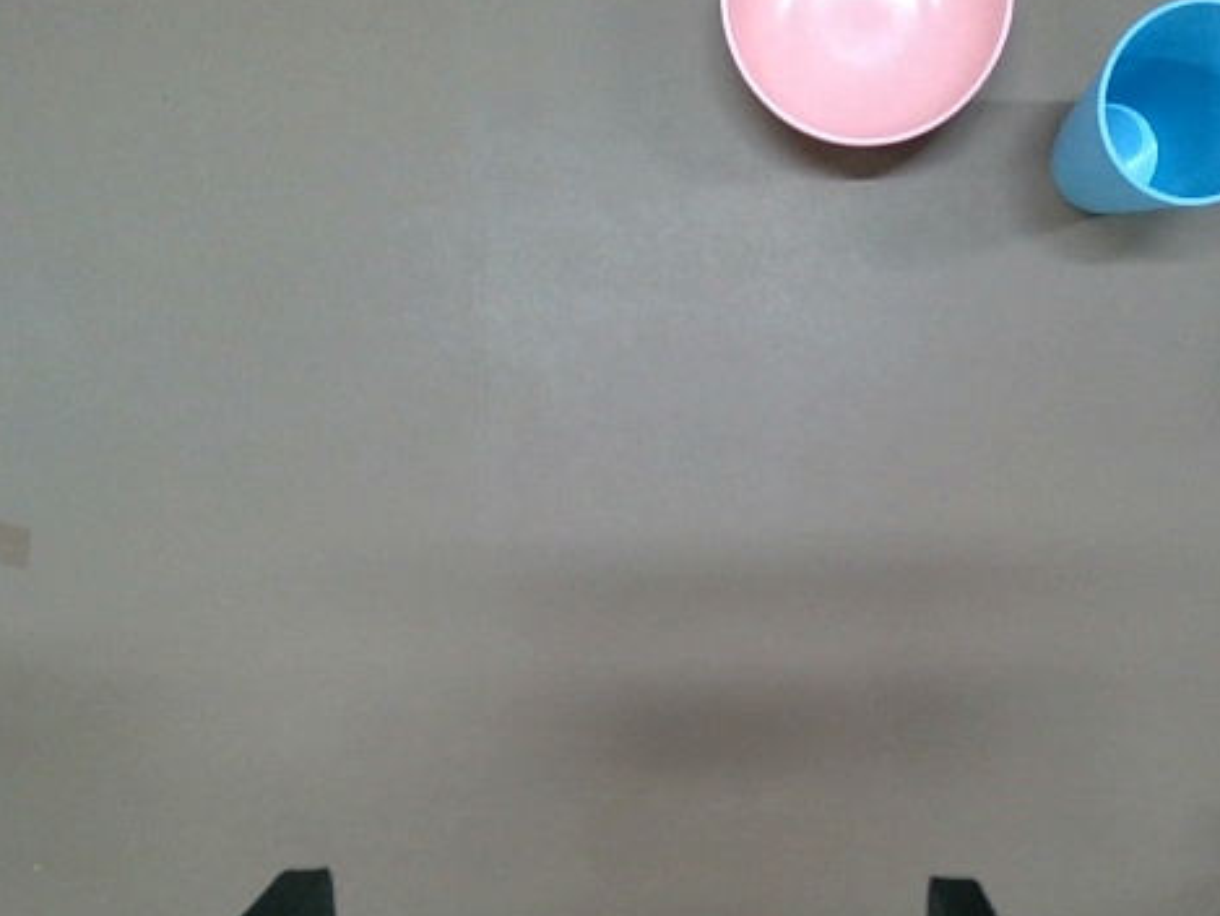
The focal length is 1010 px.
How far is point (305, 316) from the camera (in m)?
0.54
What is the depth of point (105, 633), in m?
0.57
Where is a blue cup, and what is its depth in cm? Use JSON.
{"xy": [1182, 123], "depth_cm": 49.4}
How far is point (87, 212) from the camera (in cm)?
53.4
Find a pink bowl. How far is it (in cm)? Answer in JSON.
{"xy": [864, 9], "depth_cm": 50.5}
